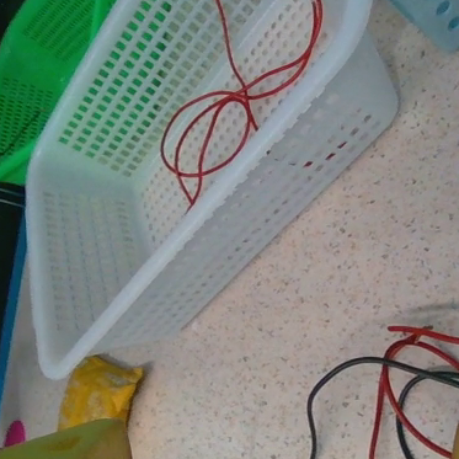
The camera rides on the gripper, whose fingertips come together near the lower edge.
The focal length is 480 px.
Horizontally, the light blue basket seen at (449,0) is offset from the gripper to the right.
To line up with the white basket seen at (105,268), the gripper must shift left.
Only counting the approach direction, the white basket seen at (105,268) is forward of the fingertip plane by thirteen inches.
